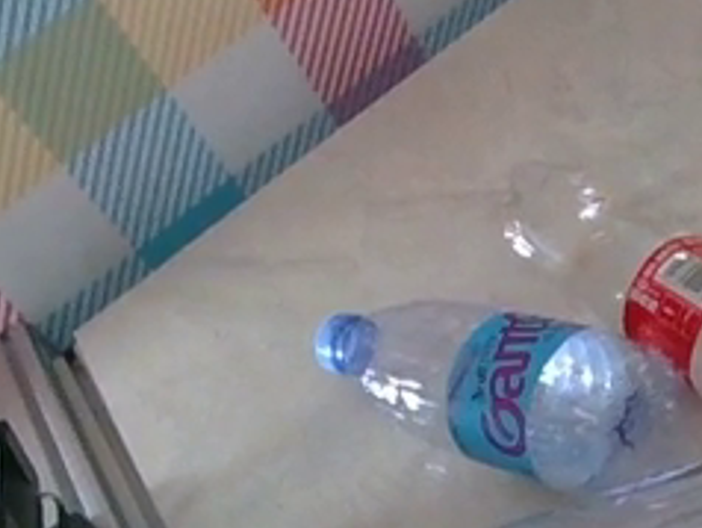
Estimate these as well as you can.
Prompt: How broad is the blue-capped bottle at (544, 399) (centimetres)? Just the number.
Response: 6.6

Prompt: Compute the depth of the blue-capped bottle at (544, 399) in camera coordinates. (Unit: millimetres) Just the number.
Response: 484

